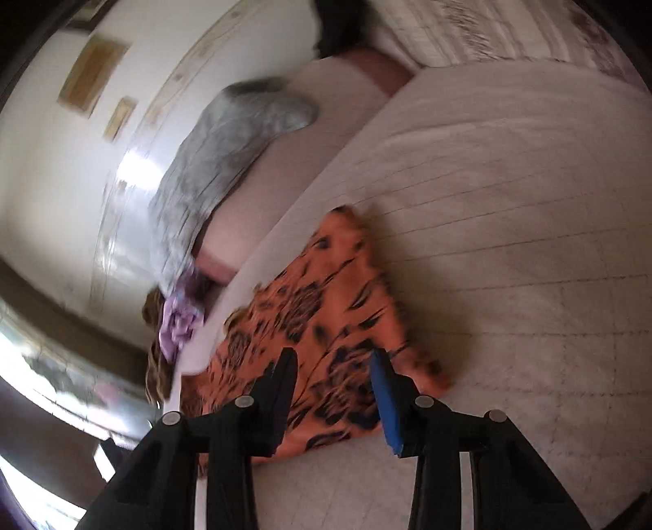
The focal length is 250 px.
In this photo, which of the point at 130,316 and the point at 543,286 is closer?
the point at 543,286

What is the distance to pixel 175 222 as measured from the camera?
1.766 ft

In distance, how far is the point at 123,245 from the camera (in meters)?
0.825

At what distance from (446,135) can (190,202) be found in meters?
0.552

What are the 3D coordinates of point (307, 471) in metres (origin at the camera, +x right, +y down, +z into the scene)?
(-0.021, 0.166, 0.180)

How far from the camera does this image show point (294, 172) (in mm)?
552

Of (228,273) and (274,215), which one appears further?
(228,273)

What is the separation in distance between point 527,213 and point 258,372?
0.993 ft

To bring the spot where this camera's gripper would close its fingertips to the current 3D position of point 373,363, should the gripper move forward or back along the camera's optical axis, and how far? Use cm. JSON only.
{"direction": "back", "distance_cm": 2.2}

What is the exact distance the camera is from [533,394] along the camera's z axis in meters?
0.095

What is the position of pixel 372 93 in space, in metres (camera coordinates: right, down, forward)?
(0.099, -0.458, 0.458)

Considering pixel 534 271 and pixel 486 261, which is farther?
pixel 486 261

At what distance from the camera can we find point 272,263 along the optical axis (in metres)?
0.468

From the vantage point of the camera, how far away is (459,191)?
20.3 cm

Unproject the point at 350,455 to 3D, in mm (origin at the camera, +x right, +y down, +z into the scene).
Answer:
(16, 132, 163)

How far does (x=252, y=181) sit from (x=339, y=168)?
0.230m

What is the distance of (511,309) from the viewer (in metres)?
0.129

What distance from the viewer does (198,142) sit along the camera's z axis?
0.519 m

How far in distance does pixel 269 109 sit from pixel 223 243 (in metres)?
0.372

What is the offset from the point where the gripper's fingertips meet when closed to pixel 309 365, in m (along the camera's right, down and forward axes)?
(-0.021, 0.035, 0.090)

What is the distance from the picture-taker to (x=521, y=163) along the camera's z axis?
0.504ft

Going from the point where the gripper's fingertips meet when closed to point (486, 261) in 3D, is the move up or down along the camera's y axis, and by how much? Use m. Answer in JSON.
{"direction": "up", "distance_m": 0.055}

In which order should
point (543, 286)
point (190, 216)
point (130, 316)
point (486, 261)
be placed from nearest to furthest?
point (543, 286)
point (486, 261)
point (190, 216)
point (130, 316)

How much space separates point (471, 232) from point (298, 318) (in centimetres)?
18.7

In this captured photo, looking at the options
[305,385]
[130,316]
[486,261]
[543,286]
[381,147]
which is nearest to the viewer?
[543,286]

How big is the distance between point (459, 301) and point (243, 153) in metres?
0.533

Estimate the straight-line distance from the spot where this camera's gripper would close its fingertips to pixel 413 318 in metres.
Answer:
0.087
